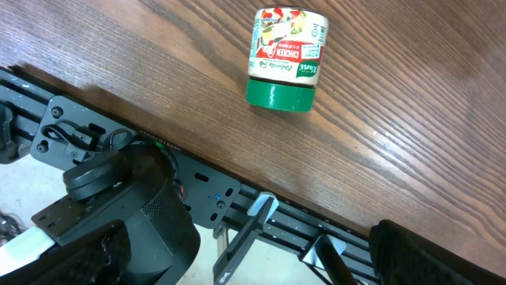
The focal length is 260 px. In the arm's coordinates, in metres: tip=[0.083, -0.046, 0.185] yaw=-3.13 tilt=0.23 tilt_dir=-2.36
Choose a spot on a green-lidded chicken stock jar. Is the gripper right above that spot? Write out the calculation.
Green-lidded chicken stock jar: at (290, 28)
Where the gripper would land: (224, 119)
Offset right in the picture ≈ 0.052 m
Offset up in the picture ≈ 0.088 m
Picture right, in the arm's axes = (cos(yaw), sin(yaw)) = (cos(-3.13), sin(-3.13)) = (-1.000, -0.012)
Picture up, in the arm's axes = (-sin(yaw), cos(yaw)) = (0.012, -1.000)
Move = offset right · picture right + offset up · picture up = 0.052 · (-1.000, -0.012) + 0.088 · (0.012, -1.000) = (-0.051, -0.089) m
Goal = tip + move = (0.083, -0.046) + (-0.051, -0.089) = (0.032, -0.135) m
Length of the move = √((-0.051)² + (-0.089)²) = 0.103 m
Lined up (within 0.02 m)? 0.103 ≥ 0.02, so no
